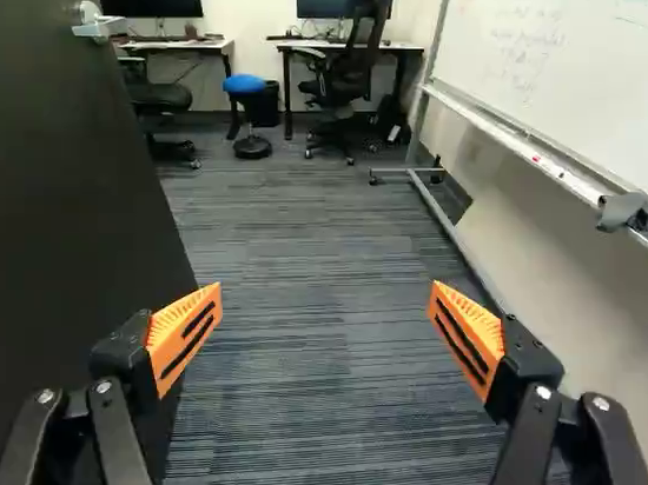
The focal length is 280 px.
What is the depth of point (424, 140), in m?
2.400
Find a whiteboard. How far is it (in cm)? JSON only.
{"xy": [564, 26], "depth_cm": 79.7}
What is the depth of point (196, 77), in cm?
282.1
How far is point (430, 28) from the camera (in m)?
2.251
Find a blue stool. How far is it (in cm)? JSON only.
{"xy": [245, 90], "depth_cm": 198.3}
